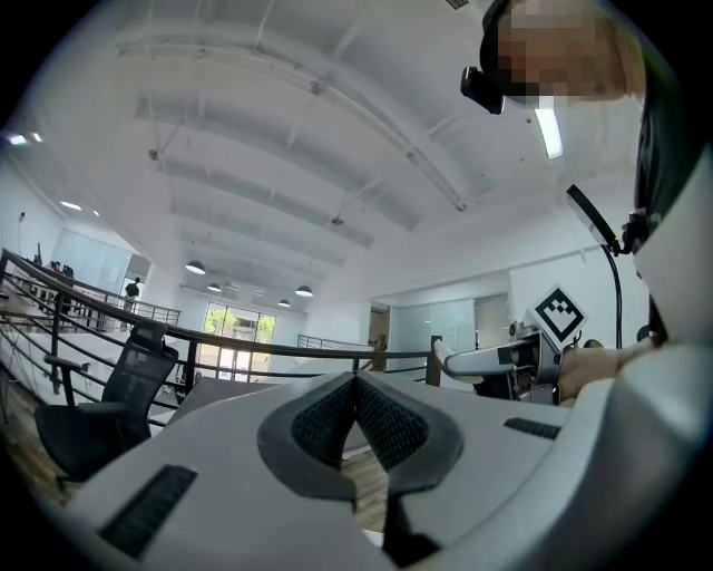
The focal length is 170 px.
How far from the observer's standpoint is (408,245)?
370.8 cm

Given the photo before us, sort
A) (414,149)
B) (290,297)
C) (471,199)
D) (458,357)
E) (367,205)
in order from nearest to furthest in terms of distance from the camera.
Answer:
1. (458,357)
2. (414,149)
3. (471,199)
4. (367,205)
5. (290,297)

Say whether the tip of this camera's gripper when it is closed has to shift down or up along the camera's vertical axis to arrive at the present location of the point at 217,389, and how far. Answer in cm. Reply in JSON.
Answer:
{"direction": "down", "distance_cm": 50.7}

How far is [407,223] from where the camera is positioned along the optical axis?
354.4cm

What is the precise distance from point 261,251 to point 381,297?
433.2 cm

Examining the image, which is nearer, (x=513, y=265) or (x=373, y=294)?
(x=513, y=265)

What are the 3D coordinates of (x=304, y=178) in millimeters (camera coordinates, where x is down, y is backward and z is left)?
(-2082, -2841, 999)

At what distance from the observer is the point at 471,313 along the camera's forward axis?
158.23 inches

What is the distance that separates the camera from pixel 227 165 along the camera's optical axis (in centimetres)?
238.8

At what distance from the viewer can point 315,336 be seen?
20.954ft

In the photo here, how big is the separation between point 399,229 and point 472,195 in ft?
6.289

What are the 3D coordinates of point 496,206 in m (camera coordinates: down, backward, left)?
(-1.382, -2.245, -2.401)

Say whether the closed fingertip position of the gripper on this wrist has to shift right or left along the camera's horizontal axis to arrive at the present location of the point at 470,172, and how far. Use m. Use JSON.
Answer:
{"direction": "right", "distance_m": 1.735}

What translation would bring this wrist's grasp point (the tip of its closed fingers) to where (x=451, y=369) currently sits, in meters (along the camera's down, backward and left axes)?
(0.048, -0.068, -0.108)

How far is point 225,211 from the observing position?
11.880 ft

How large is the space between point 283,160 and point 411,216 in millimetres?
2735

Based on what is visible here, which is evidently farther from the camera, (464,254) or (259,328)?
(259,328)

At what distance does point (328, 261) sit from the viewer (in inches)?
217.75

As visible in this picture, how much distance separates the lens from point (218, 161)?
2250 millimetres

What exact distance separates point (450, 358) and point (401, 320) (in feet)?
19.359

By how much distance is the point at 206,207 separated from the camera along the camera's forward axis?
3404 mm

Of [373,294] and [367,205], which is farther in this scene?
[373,294]

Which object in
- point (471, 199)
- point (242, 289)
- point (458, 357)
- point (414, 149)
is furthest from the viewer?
point (242, 289)

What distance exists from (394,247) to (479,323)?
3.064 meters

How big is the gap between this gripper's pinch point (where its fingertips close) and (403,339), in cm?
592.1

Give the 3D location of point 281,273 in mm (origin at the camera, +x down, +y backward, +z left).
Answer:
(-555, -6664, 3142)

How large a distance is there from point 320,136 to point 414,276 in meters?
3.003
